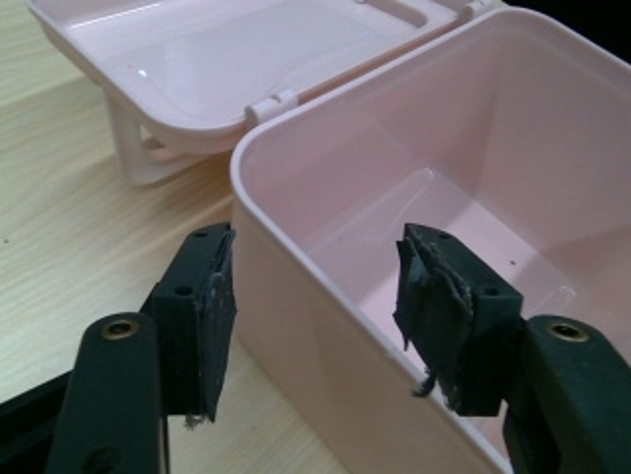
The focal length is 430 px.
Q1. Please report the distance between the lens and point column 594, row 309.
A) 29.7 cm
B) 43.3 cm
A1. A

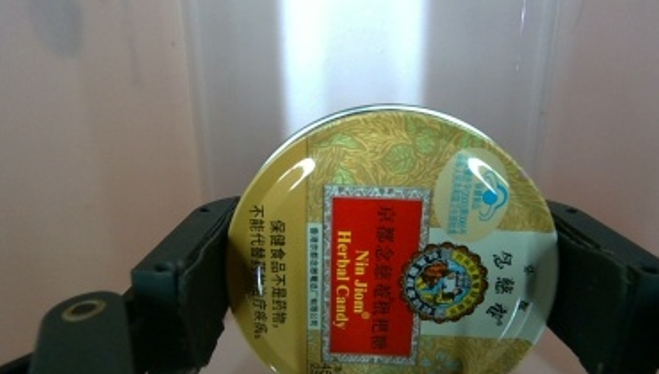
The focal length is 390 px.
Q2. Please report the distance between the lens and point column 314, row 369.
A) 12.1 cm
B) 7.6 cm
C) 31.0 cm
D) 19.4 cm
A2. B

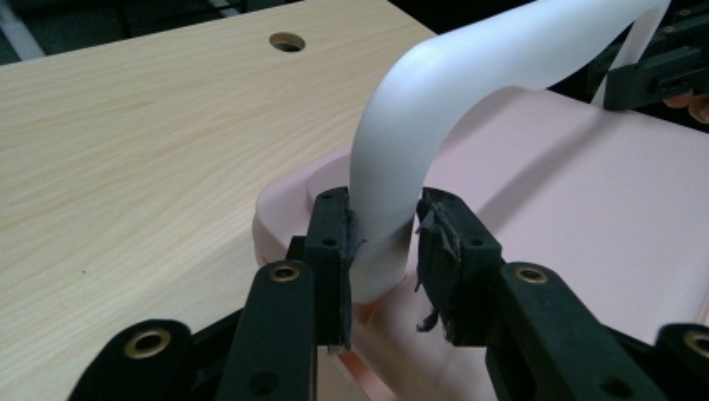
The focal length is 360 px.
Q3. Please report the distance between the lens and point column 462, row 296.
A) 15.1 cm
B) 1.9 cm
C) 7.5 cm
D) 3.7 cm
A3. C

